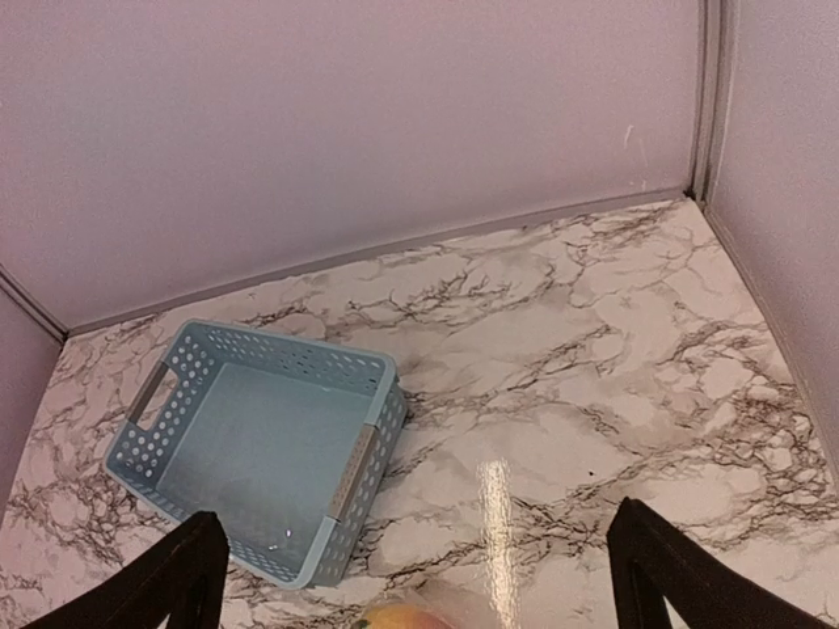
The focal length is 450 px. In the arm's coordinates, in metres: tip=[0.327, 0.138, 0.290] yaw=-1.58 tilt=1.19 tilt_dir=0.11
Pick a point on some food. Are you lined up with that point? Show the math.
Food: pixel (397, 615)
Spot straight below the gripper: (508, 601)
Error right in the image ≈ -0.074 m
Error up in the image ≈ -0.010 m
Image right, in the arm's axes = (cos(yaw), sin(yaw)) = (cos(-1.58), sin(-1.58)) = (-0.009, -1.000)
Image up, in the arm's axes = (-sin(yaw), cos(yaw)) = (1.000, -0.009)
Move = error right · image right + error up · image up = -0.074 · (-0.009, -1.000) + (-0.010) · (1.000, -0.009) = (-0.009, 0.074) m
Goal = tip + move = (0.327, 0.138) + (-0.009, 0.074) = (0.318, 0.212) m
Distance to move = √((-0.009)² + 0.074²) = 0.075 m
Lined up (within 0.02 m)? 0.075 ≥ 0.02, so no
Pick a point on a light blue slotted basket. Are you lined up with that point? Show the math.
Light blue slotted basket: pixel (272, 435)
Spot straight below the gripper: (508, 601)
Error right in the image ≈ -0.235 m
Error up in the image ≈ 0.176 m
Image right, in the arm's axes = (cos(yaw), sin(yaw)) = (cos(-1.58), sin(-1.58)) = (-0.009, -1.000)
Image up, in the arm's axes = (-sin(yaw), cos(yaw)) = (1.000, -0.009)
Move = error right · image right + error up · image up = -0.235 · (-0.009, -1.000) + 0.176 · (1.000, -0.009) = (0.178, 0.233) m
Goal = tip + move = (0.327, 0.138) + (0.178, 0.233) = (0.505, 0.371) m
Distance to move = √(0.178² + 0.233²) = 0.293 m
Lined up (within 0.02 m)? 0.293 ≥ 0.02, so no
